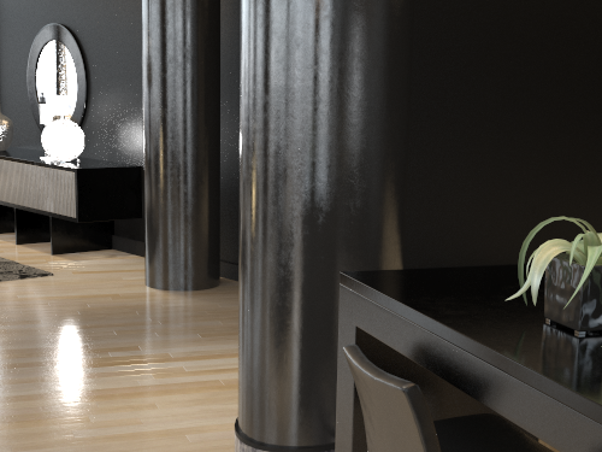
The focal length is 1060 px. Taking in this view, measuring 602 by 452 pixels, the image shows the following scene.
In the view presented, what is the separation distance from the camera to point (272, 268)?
384 centimetres

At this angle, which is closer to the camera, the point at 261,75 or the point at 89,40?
the point at 261,75

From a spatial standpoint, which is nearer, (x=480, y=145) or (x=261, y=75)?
(x=261, y=75)

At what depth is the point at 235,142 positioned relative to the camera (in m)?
8.17

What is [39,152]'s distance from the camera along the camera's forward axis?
10251 millimetres

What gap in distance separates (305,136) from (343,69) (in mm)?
271

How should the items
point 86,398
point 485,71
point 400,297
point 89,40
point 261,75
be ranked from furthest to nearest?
1. point 89,40
2. point 485,71
3. point 86,398
4. point 261,75
5. point 400,297

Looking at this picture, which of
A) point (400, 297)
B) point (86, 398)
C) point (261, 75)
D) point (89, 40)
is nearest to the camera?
point (400, 297)

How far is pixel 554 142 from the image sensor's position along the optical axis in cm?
851

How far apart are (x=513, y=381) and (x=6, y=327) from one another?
5.18m

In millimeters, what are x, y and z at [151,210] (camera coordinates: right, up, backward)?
(-1075, 105, -7844)

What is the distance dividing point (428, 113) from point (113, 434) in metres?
4.23

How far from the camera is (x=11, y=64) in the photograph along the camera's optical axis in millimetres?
10735

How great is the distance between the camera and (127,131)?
30.5ft

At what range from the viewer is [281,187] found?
149 inches

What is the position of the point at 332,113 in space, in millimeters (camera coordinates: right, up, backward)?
(115, 389, -3771)

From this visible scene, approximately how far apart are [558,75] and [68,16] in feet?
14.4

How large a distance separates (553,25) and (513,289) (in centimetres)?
614

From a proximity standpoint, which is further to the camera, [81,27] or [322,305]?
[81,27]

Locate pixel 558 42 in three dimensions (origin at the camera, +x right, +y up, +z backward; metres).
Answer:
(2.03, 1.44, -8.39)

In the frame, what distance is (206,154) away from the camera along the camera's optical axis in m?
7.78

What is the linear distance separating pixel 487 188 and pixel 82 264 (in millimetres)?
3321

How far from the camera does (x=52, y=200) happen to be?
9.11 m
